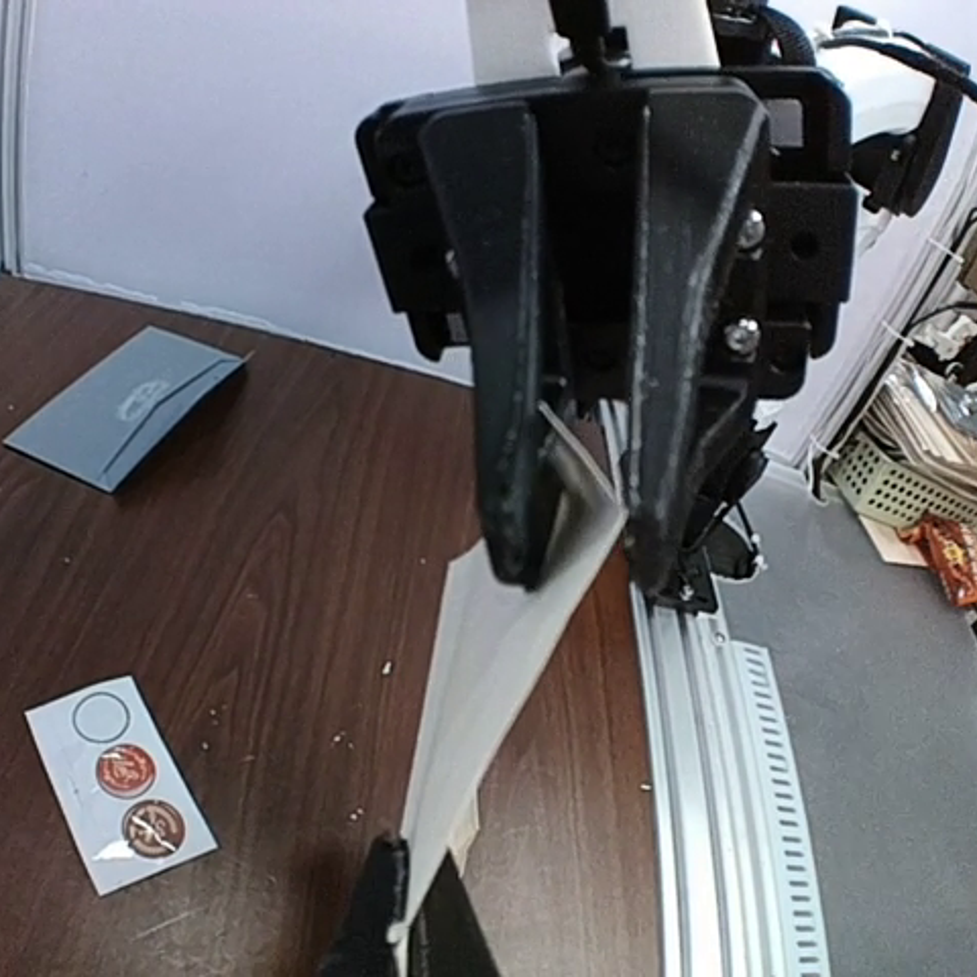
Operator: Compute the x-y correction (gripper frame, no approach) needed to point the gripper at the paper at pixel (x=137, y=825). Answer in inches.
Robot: 5 inches left, then 7 inches down
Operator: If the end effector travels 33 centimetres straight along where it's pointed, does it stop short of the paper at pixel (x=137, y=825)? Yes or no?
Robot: no
